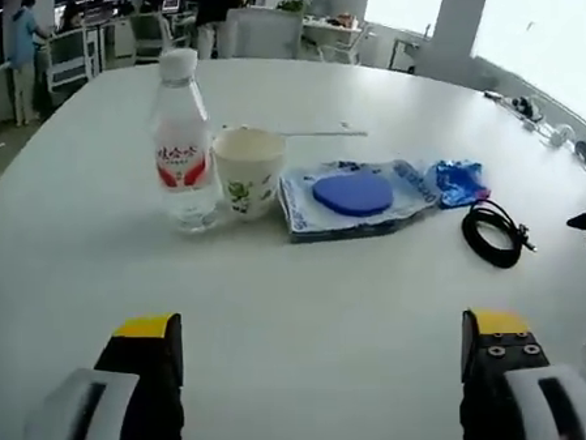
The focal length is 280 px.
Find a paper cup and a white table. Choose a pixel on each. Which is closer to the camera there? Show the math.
Paper cup: at (244, 171), depth ≈ 24.4 cm
White table: at (325, 316), depth ≈ 22.2 cm
Comparison: 22.2 < 24.4
Closer to the camera: white table
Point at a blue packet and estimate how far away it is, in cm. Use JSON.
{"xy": [460, 182], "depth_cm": 41.5}
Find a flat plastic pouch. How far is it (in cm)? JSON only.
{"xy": [303, 216], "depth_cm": 29.9}
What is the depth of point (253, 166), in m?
0.243
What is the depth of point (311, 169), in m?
0.368
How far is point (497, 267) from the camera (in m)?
0.295
